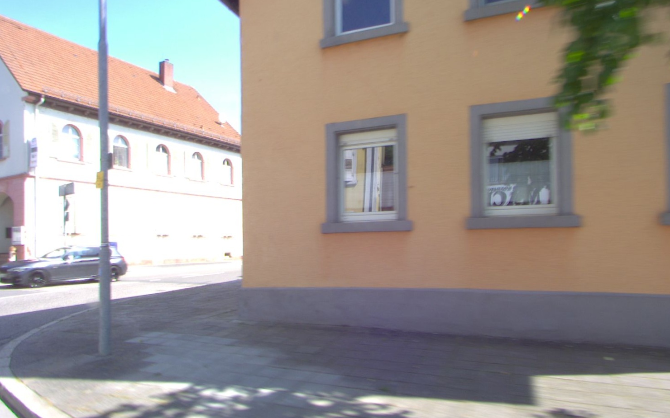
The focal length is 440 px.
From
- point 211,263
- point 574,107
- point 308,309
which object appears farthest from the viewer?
point 211,263

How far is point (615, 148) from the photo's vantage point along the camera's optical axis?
572 centimetres

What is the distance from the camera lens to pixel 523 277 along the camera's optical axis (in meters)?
6.03

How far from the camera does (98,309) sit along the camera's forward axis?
8.97 m

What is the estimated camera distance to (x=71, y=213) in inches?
883

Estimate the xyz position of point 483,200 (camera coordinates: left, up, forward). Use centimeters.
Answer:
(-205, 11, 624)

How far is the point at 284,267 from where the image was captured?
7158 mm

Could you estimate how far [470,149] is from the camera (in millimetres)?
6364

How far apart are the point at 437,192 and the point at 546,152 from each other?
4469mm

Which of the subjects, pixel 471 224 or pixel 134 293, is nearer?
pixel 471 224

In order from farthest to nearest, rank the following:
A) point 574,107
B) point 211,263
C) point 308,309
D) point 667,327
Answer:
1. point 211,263
2. point 308,309
3. point 667,327
4. point 574,107

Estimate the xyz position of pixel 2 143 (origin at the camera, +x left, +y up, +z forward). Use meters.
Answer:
(17.39, 3.33, 22.80)

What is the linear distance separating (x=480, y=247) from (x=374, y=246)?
149cm

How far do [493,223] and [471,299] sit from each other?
1050mm

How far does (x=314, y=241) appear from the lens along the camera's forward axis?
7030 millimetres

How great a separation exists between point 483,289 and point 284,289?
2.99 meters

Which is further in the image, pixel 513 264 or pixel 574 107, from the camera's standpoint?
pixel 513 264

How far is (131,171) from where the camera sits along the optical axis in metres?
25.8

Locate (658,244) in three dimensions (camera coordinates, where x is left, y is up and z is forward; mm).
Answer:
(-3938, -421, 5584)

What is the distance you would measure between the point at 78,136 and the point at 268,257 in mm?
20994

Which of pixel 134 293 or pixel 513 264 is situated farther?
pixel 134 293

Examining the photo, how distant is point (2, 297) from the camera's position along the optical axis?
11584 mm

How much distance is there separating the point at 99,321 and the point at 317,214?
4.18 metres
